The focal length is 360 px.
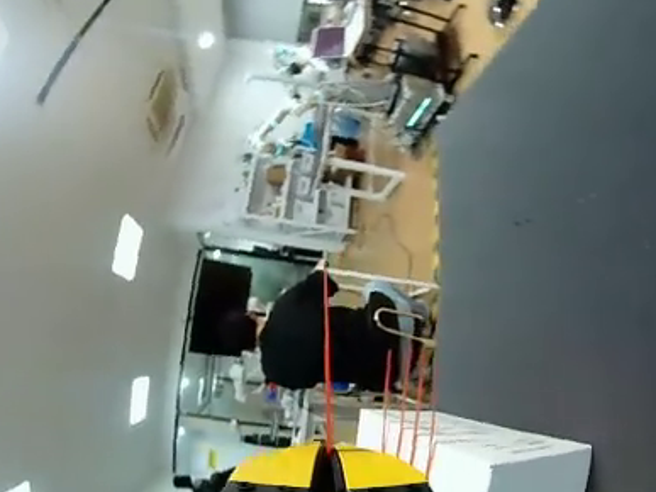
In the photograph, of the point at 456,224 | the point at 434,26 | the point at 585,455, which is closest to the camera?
the point at 585,455

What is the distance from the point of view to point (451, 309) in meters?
0.467

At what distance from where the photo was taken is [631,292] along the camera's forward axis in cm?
19.2

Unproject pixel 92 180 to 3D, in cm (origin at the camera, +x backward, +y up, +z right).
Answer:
(-248.1, 60.4, -194.5)

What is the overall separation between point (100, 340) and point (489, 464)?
3689mm

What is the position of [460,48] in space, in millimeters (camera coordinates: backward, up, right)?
(-2178, 1455, 934)

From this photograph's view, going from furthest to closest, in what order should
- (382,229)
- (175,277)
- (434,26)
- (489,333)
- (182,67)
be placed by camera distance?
(175,277) > (182,67) > (382,229) > (434,26) > (489,333)

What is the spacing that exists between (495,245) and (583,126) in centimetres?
17.9

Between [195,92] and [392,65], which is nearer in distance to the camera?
[392,65]

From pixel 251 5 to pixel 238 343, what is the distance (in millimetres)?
5354

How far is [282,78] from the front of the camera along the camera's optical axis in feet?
9.041

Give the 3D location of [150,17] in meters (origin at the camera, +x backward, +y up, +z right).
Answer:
(-2.662, 2.298, -1.707)

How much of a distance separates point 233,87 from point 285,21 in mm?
1432

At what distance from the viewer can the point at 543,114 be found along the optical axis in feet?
1.048

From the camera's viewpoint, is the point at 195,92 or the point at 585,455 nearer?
the point at 585,455

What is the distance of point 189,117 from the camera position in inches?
183.78

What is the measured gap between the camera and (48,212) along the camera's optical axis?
1.921m

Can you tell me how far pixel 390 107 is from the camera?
100.07 inches

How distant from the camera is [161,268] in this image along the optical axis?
15.129ft

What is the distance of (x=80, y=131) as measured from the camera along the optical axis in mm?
2141

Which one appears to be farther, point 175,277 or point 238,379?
point 175,277

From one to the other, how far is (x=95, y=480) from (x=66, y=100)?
11.632 feet

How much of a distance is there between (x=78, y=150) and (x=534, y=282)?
2922 millimetres
